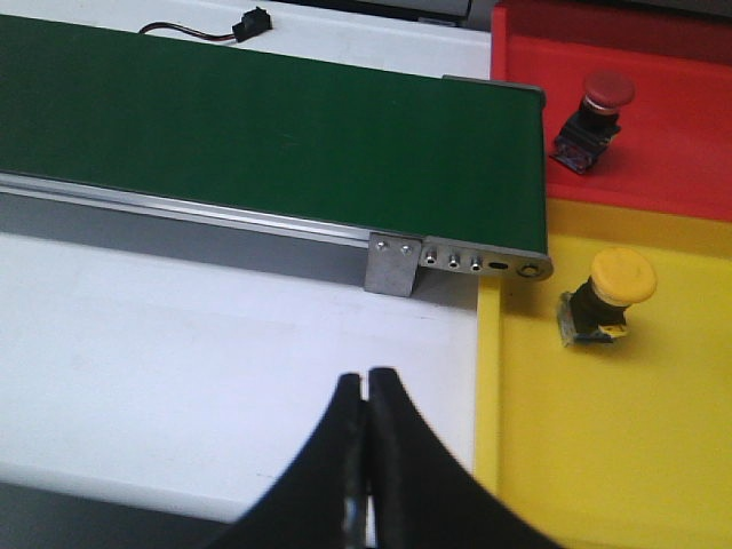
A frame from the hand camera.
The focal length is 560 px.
<question>Which way should the gripper drift, left or right, to bump into the yellow button seen at (623,277)?</question>
<answer>Right.</answer>
<question>With the gripper at the image centre, which of its sides is less likely to bump the yellow tray seen at (603,440), left or right?</question>
<answer>Left.</answer>
